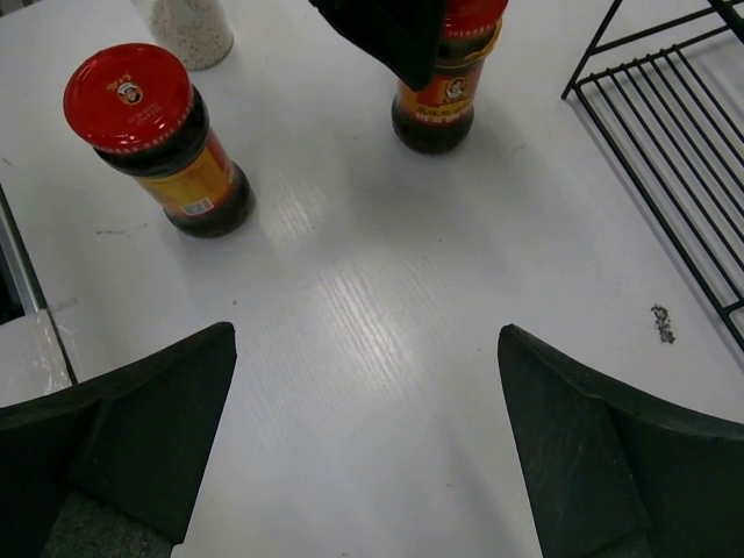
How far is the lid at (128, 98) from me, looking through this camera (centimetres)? 23.5
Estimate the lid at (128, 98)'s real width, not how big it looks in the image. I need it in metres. 0.064
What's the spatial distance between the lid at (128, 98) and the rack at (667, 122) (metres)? 0.402
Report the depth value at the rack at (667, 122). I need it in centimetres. 38.0
